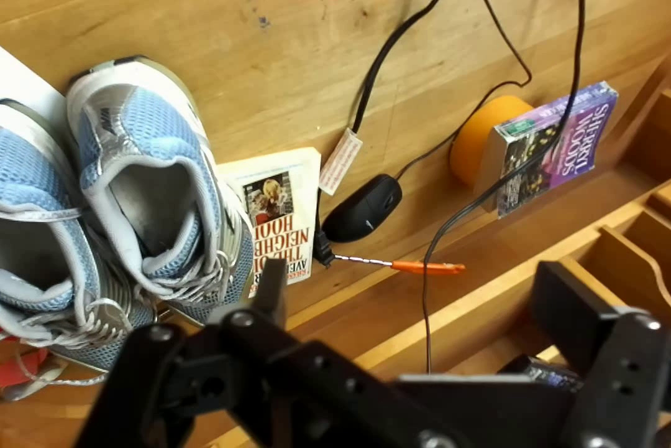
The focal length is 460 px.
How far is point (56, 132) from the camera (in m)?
0.32
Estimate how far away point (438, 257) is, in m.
0.68
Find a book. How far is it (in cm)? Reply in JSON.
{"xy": [272, 179], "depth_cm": 43.4}
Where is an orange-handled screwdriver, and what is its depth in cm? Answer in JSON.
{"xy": [410, 266], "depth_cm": 57.5}
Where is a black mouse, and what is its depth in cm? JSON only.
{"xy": [355, 218], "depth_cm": 52.1}
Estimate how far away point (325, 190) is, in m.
0.47
